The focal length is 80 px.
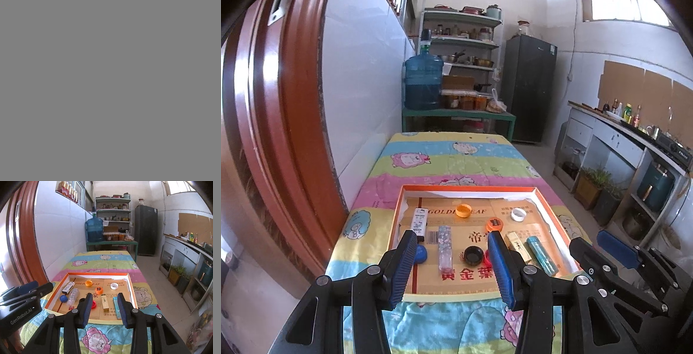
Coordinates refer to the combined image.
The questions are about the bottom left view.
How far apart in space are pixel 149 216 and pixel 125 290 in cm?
229.1

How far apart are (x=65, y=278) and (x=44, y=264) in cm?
14.3

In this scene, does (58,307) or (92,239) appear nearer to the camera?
(58,307)

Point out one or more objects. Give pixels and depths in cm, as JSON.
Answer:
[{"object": "gold pack", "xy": [104, 302], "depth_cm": 25.1}]

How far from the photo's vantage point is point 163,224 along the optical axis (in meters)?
1.538

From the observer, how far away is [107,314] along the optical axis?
0.759 ft

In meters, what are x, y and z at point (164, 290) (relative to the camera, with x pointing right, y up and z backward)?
(0.880, -0.247, -0.974)

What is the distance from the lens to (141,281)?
0.364 m

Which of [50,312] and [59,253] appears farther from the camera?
[59,253]

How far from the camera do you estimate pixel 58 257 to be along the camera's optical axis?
46.7 cm

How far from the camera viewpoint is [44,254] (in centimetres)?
32.5

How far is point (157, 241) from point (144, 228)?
2.105ft

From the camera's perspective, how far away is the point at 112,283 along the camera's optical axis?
1.107ft

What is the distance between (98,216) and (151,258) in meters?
1.996

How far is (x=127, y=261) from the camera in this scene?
1.866 ft

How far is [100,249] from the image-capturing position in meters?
1.995

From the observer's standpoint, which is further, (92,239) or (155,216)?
(155,216)

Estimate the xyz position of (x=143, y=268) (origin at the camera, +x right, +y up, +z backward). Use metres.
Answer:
(0.771, 0.109, -1.530)
